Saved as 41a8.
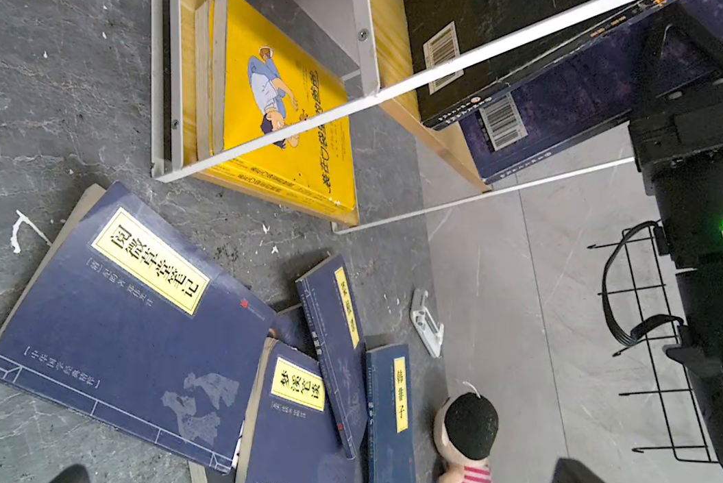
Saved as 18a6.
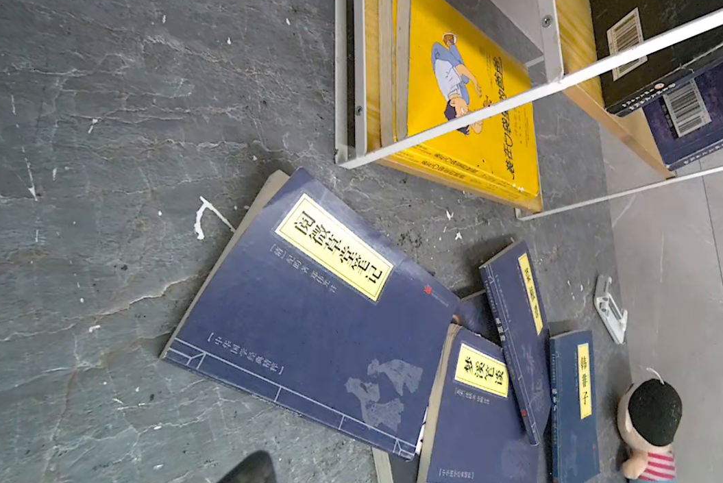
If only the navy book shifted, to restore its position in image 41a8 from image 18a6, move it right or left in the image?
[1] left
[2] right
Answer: 1
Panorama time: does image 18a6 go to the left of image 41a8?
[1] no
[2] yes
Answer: 2
